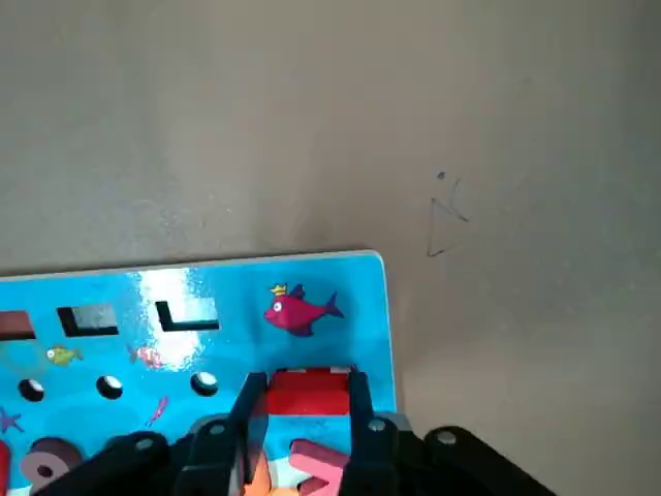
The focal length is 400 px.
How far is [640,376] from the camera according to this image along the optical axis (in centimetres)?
15.8

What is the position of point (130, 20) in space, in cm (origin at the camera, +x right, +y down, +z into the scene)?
(-7.0, -8.0, 13.8)

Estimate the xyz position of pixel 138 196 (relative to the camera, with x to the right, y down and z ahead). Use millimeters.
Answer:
(-76, -21, 157)

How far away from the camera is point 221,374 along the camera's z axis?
17.3cm

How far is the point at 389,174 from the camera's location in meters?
0.144

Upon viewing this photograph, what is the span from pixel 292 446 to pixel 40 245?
0.456ft

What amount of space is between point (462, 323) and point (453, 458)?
72 mm

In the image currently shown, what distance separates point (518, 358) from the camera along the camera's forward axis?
16.1 centimetres

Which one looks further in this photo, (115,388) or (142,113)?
(115,388)

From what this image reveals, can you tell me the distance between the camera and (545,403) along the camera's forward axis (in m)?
0.166

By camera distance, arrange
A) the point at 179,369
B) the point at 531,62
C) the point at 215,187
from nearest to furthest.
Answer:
the point at 531,62, the point at 215,187, the point at 179,369

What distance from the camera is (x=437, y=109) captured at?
13.6 centimetres

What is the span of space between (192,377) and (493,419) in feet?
0.432

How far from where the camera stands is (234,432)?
0.108 m

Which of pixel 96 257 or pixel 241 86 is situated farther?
pixel 96 257

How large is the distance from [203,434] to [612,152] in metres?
0.156

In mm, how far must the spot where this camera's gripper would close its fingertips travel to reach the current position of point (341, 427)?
33

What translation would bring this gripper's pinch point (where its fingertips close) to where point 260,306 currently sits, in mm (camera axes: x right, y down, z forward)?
(-20, -32, 6)

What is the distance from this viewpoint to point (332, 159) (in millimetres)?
145

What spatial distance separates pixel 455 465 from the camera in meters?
0.092

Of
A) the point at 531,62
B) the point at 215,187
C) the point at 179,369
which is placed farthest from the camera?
the point at 179,369

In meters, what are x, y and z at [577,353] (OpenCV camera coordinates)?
(0.098, 0.041, 0.158)

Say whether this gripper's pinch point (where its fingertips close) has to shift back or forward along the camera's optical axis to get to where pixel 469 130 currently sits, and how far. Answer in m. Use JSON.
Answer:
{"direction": "back", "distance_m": 0.018}

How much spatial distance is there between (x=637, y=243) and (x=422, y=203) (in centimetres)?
7.8

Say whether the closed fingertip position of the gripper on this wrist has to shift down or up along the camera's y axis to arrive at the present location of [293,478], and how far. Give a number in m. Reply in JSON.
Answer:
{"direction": "down", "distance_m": 0.053}

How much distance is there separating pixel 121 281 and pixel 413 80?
5.45 inches
